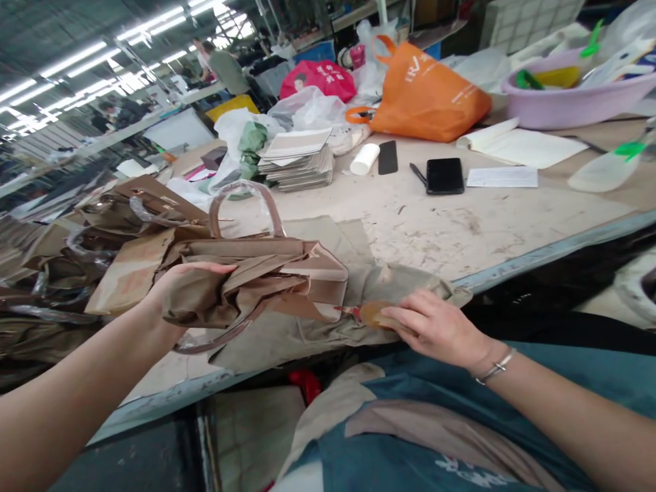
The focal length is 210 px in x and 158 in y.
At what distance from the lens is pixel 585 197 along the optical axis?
0.38 meters

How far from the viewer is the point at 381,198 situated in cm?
55.3

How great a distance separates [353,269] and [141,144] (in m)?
5.86

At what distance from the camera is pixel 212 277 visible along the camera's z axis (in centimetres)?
23.3

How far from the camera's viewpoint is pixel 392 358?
1.433 feet

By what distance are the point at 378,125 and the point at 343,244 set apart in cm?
57.8

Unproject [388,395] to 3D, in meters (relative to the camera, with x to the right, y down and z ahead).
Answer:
(0.105, 0.346, 0.354)

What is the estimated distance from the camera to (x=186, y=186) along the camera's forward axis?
34.95 inches

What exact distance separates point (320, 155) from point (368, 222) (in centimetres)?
37.9

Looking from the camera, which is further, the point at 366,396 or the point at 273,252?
the point at 366,396

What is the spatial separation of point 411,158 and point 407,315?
1.949 feet

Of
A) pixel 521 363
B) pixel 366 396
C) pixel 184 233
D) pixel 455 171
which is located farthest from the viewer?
pixel 184 233

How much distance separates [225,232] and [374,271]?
1.717 ft

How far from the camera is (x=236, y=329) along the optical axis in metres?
0.23

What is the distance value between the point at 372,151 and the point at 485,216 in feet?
1.36

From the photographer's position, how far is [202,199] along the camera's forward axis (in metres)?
0.85

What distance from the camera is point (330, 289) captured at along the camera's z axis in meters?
0.41

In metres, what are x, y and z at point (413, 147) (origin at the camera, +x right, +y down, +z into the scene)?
(0.257, -0.389, 0.648)

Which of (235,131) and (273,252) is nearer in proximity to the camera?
(273,252)

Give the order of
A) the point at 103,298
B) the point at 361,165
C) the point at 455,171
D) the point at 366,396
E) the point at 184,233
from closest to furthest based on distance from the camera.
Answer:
the point at 366,396 → the point at 103,298 → the point at 455,171 → the point at 184,233 → the point at 361,165

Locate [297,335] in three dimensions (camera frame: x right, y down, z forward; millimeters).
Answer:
(-54, 212, 369)

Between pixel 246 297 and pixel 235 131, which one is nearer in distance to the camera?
pixel 246 297

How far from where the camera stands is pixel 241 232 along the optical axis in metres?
0.67
